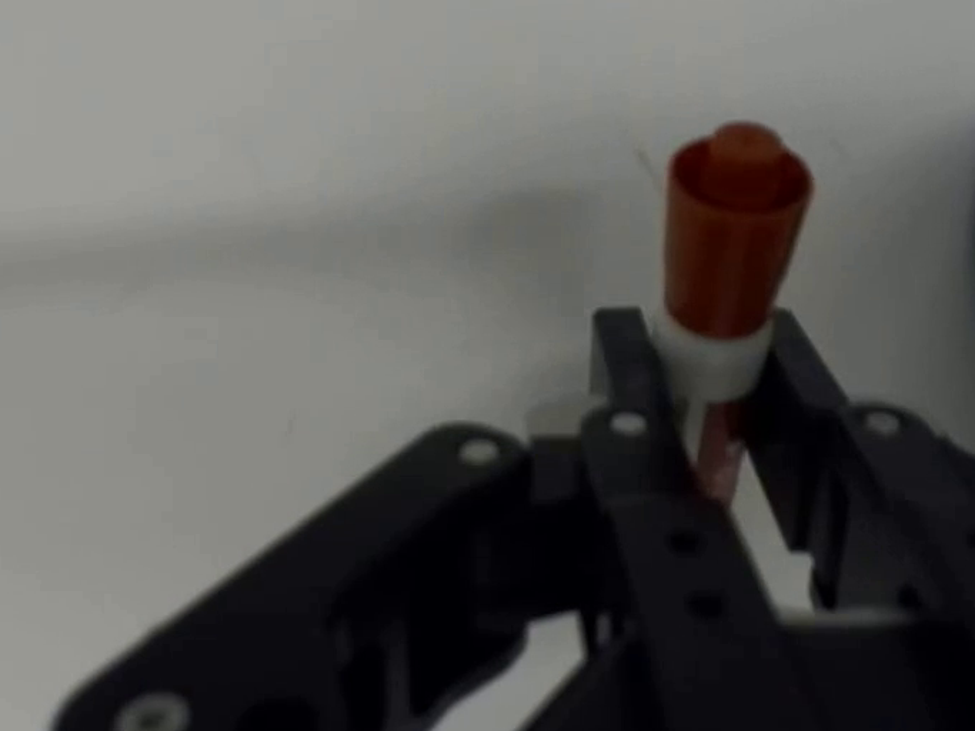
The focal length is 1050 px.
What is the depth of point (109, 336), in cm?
19.9
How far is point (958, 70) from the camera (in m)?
0.191
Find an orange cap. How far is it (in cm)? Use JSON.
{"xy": [743, 183], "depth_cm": 13.0}
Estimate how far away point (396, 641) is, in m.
0.105
